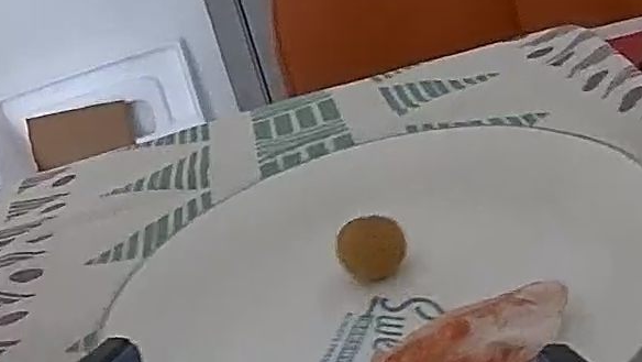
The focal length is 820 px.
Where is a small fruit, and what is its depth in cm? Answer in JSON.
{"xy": [373, 243], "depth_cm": 32.2}
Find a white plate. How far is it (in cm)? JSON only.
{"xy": [251, 327], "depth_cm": 31.4}
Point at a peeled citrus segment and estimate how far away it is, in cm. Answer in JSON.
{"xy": [471, 347], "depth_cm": 24.8}
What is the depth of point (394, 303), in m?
0.31
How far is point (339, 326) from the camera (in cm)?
30.8
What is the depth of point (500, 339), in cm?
24.9
